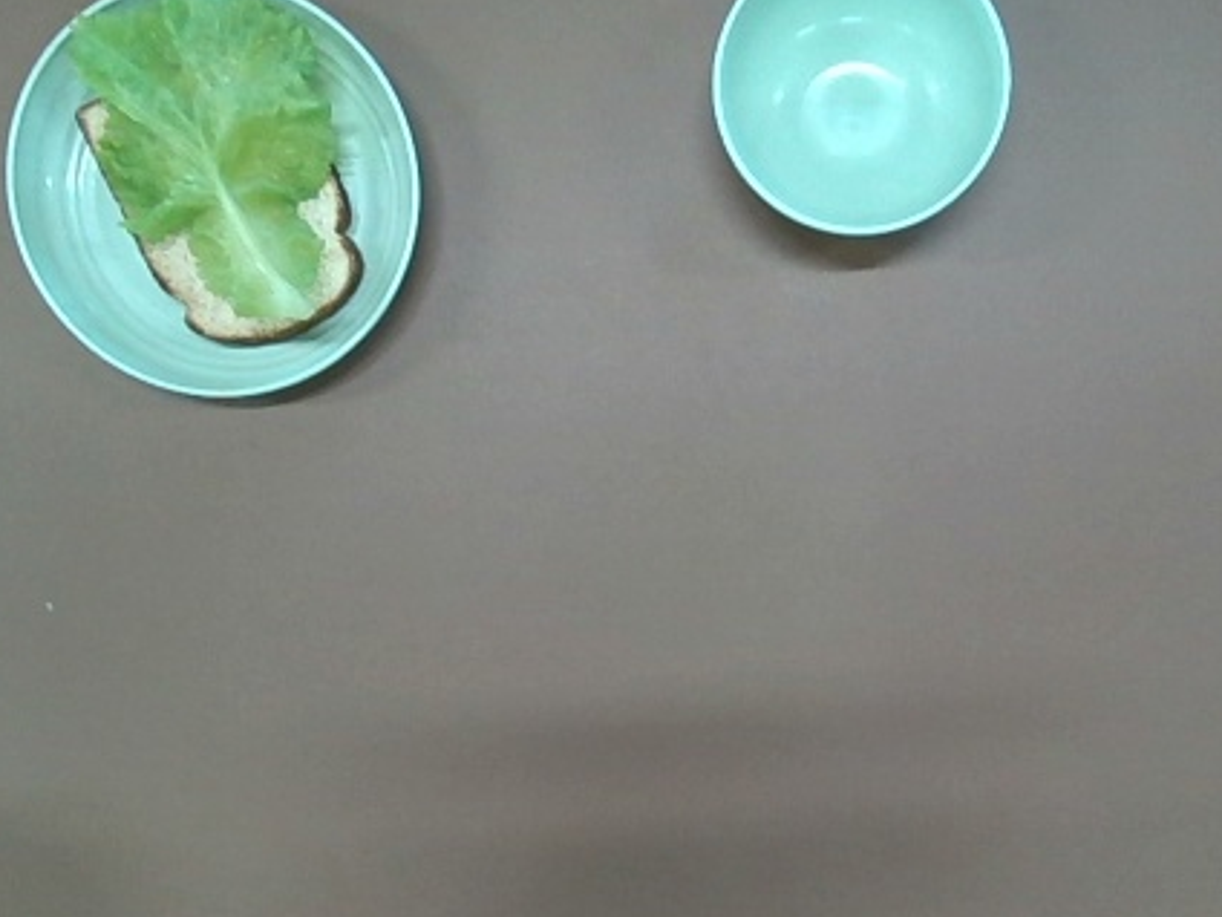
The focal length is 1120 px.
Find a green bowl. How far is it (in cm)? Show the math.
Pixel: (860, 73)
Opposite edges: (713, 82), (1010, 82)
Apparent size = 1010 - 713 = 297 px
Real size ~ 13.6 cm
Depth = focal length * real size / apparent size = 1120 * 13.6 / 297 = 51.3 cm
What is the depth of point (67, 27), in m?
0.553
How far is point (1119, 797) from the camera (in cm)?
59.7
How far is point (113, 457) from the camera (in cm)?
57.7
